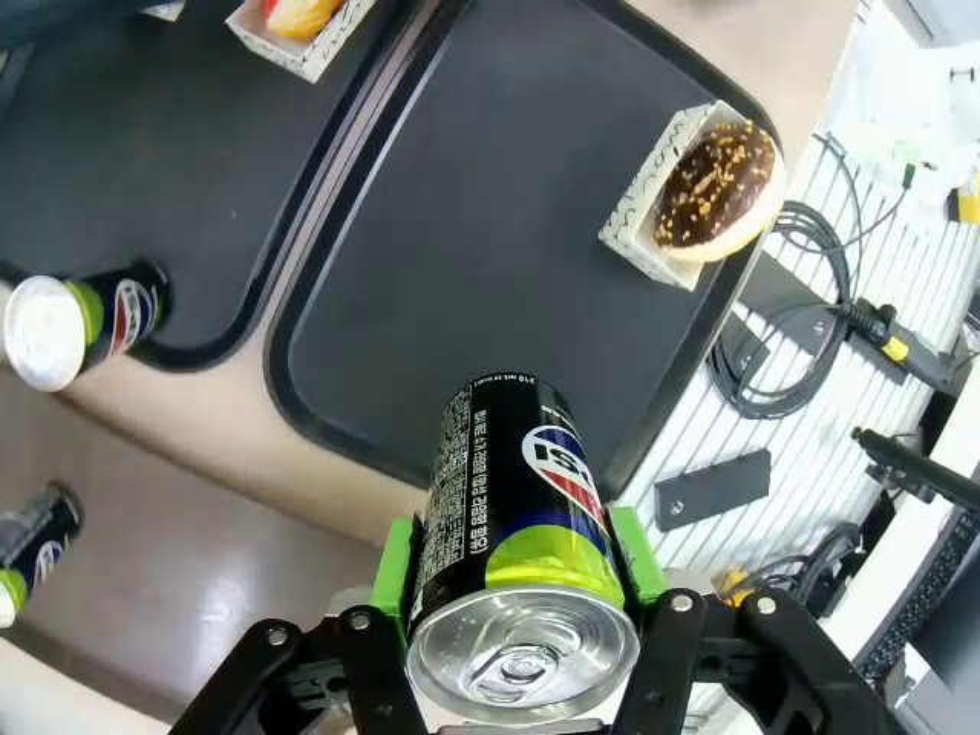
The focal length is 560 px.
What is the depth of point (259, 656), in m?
0.089
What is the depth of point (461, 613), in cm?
9.9
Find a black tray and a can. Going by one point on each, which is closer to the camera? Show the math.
Black tray: pixel (457, 267), depth: about 33.4 cm
Can: pixel (522, 636), depth: about 10.1 cm
Compare the depths: 10.1 < 33.4
Closer to the camera: can
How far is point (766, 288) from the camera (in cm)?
53.1
